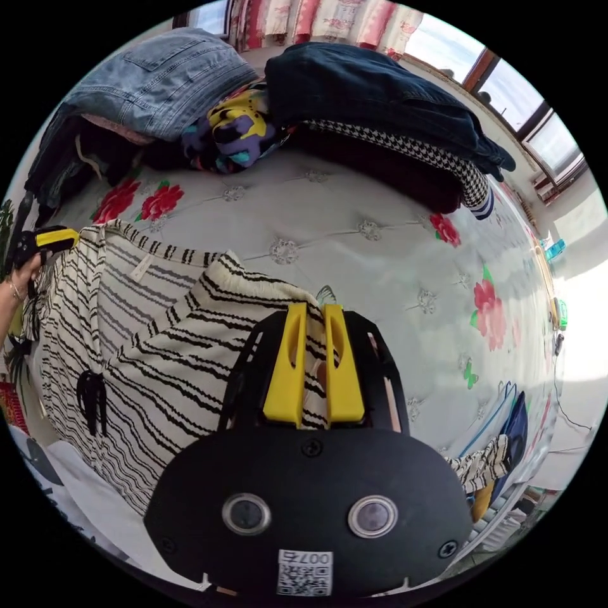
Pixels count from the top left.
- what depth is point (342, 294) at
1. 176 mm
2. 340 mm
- 1.
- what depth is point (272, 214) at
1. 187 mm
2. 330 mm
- 1.
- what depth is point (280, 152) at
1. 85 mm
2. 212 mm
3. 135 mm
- 2.
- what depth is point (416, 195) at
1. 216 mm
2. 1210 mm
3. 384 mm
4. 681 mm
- 1.
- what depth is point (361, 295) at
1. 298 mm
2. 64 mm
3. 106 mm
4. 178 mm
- 4.
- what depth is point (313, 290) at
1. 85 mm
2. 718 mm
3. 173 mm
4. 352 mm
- 3.
